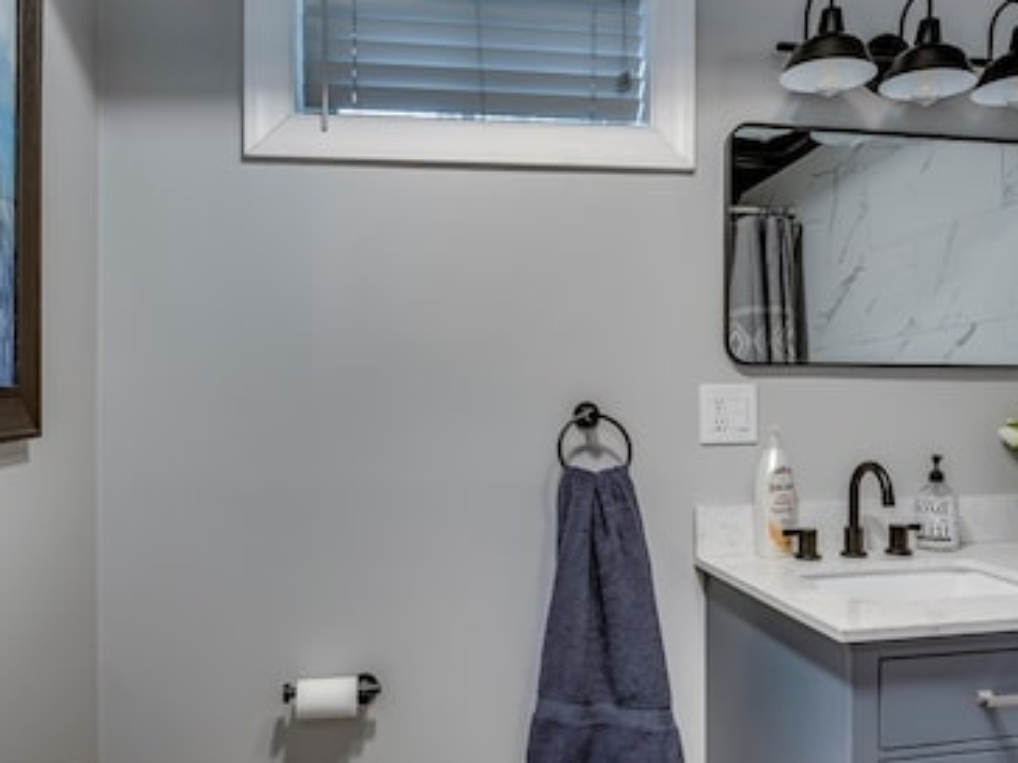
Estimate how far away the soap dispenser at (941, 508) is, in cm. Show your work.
Opposite edges: (933, 454), (940, 550)
Physical size ≈ 21.2 cm
Apparent size = √((940 − 933)² + (550 − 454)²) = 96 px
Focal length ≈ 770 px
Distance = focal length × physical size / apparent size = 770 × 21.2 / 96 = 170.0 cm
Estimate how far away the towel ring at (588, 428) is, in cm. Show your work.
Opposite edges: (556, 442), (634, 442)
Physical size ≈ 16.3 cm
Apparent size = 634 − 556 = 78 px
Distance = focal length × physical size / apparent size = 770 × 16.3 / 78 = 160.9 cm
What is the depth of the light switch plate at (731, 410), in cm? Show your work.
Opposite edges: (728, 383), (728, 446)
Physical size ≈ 13.7 cm
Apparent size = 446 − 383 = 63 px
Distance = focal length × physical size / apparent size = 770 × 13.7 / 63 = 167.4 cm
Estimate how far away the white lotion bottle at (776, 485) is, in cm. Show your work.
Opposite edges: (775, 429), (775, 555)
Physical size ≈ 26.5 cm
Apparent size = 555 − 429 = 126 px
Distance = focal length × physical size / apparent size = 770 × 26.5 / 126 = 161.9 cm
